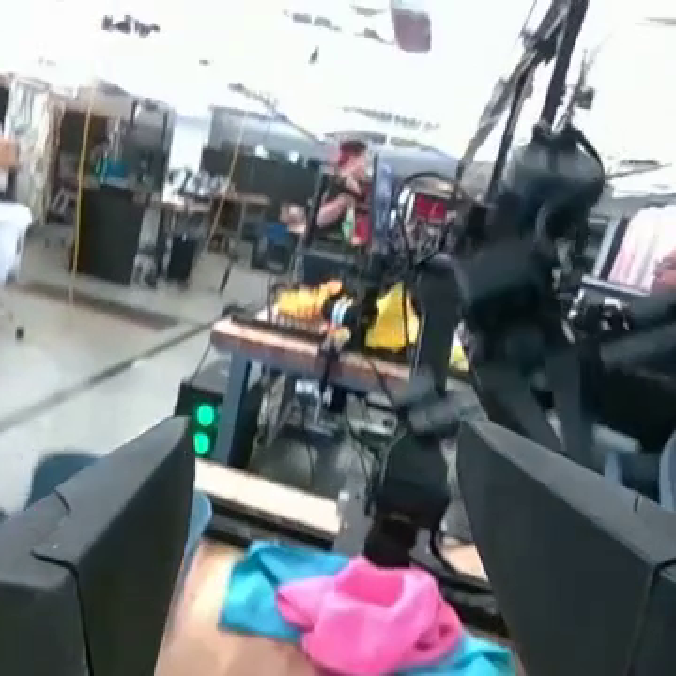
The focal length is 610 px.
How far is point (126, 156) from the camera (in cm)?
552.3
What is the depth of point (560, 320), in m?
0.361
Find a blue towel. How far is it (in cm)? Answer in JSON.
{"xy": [276, 564], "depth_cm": 67.6}
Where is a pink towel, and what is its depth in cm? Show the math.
Pixel: (376, 620)
Endpoints: (302, 645), (441, 593)
Span in pixels = √((441 - 302)² + (645 - 593)²) = 148 px
Actual span ≈ 14.2 cm
Depth = focal length · actual span / span in pixels = 610 · 14.2 / 148 = 58.5 cm
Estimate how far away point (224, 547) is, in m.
0.735
